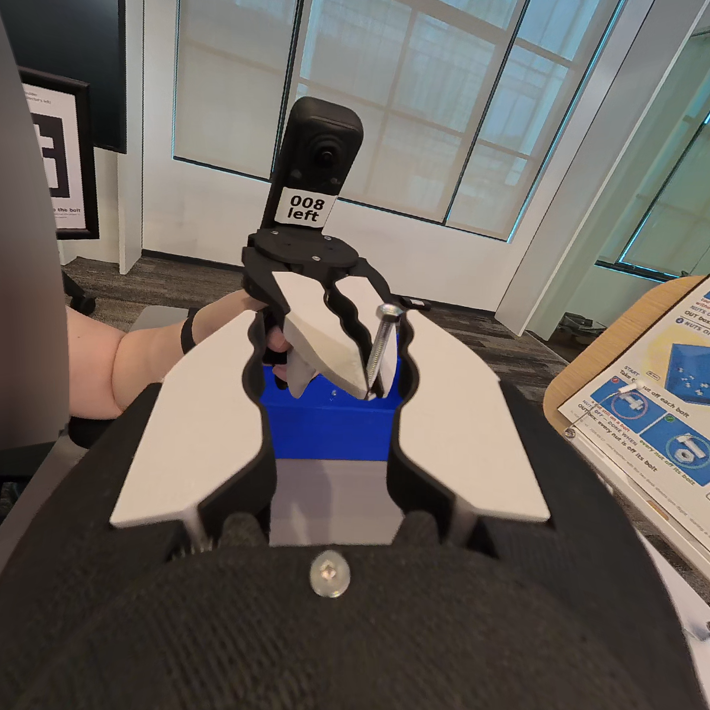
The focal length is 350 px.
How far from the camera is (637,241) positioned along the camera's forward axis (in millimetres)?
3776

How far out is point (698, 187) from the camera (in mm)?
3594

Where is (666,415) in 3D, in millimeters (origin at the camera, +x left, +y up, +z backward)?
(-318, -58, -389)

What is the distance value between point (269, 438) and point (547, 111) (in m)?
3.753

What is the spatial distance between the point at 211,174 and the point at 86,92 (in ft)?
6.679

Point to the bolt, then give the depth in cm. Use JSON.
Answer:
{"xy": [382, 347], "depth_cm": 15.2}

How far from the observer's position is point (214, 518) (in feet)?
0.217

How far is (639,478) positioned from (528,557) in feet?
1.384

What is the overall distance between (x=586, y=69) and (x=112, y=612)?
3.985 metres

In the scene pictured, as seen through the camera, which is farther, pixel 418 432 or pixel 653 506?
pixel 653 506

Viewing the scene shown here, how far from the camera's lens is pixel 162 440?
0.074m

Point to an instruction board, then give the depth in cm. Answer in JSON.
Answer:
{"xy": [662, 387], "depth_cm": 40.0}

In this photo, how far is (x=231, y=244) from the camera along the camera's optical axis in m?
2.684

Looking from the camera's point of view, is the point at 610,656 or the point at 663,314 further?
the point at 663,314

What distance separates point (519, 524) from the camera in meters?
0.065

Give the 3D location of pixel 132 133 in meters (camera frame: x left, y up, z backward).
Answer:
(1.413, 1.397, -1.984)

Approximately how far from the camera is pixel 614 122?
8.918 feet

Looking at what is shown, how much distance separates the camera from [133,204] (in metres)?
2.202

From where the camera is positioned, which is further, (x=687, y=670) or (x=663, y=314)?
(x=663, y=314)
